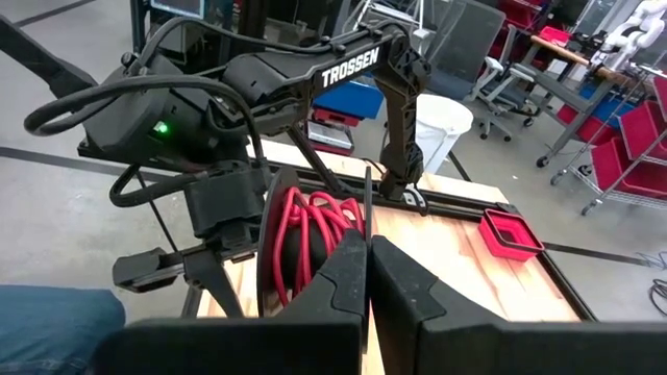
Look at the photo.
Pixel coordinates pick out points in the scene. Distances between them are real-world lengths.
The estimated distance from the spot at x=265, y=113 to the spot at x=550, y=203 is 3.14 metres.
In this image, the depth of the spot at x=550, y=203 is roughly 2.81 metres.
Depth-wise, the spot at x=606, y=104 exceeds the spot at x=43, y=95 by 0.99 metres.
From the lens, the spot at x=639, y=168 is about 2.74 metres away.
